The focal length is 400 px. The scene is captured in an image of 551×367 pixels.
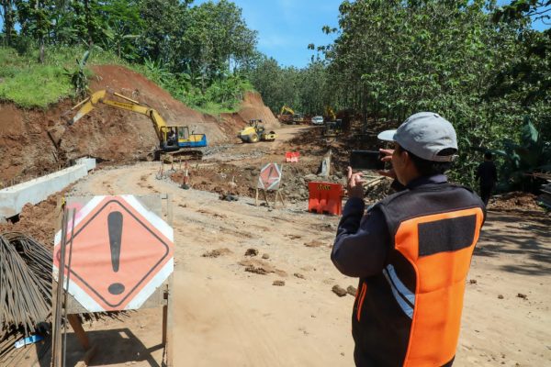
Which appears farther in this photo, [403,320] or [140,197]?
[140,197]

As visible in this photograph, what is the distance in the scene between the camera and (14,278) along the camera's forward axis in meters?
4.24

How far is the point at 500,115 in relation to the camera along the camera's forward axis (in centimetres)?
1941

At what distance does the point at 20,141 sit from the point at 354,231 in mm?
27300

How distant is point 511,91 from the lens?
12.9m

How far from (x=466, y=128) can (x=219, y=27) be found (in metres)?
41.2

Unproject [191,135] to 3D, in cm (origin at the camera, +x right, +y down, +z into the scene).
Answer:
(-582, -334, 2767)

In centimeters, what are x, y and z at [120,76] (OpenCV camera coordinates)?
(-1301, -900, 3359)

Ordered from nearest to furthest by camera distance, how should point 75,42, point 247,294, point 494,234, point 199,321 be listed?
point 199,321 < point 247,294 < point 494,234 < point 75,42

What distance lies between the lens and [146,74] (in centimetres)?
3994

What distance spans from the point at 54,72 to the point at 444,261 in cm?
3267

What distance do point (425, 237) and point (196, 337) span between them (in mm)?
3305

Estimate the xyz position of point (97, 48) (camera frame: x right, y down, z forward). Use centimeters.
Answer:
(-1650, -1258, 3709)

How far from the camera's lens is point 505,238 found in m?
9.21

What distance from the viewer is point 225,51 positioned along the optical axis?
181 ft

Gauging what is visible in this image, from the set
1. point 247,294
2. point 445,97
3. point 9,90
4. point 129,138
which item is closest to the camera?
point 247,294

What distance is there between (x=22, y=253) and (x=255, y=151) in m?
26.9

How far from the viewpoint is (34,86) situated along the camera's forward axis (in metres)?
26.6

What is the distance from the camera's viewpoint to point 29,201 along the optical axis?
11680 mm

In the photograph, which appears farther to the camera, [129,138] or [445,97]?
[129,138]

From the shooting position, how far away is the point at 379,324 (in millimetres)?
1815

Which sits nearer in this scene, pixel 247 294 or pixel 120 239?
pixel 120 239

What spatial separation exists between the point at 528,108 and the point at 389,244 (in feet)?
69.1
